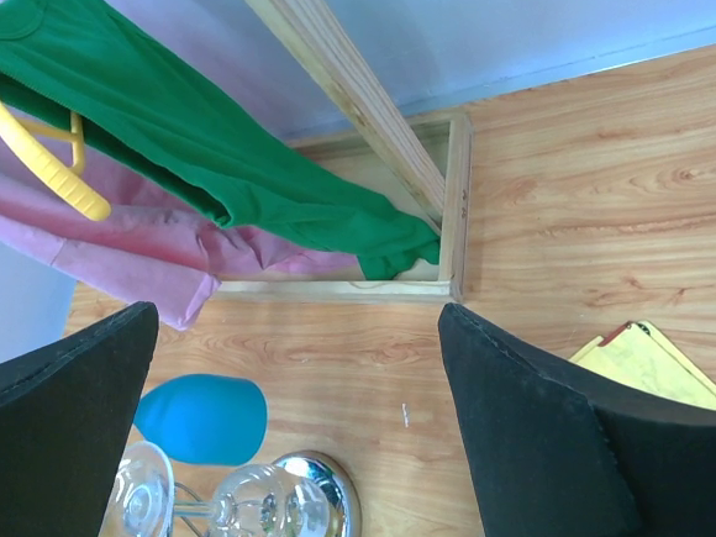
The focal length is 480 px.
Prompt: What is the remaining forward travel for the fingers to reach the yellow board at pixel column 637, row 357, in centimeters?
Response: 13.6 cm

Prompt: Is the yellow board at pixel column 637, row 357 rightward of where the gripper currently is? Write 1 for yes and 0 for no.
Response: 1

